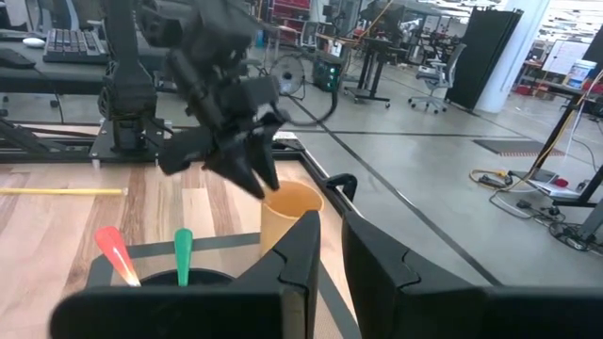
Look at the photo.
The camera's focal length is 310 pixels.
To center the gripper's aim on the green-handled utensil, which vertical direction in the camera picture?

Down.

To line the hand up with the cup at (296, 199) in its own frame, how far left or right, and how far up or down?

1.9cm to the left, 12.9cm down.

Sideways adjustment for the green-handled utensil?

12.9cm to the left.

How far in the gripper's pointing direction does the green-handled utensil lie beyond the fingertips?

Roughly 16.4cm.

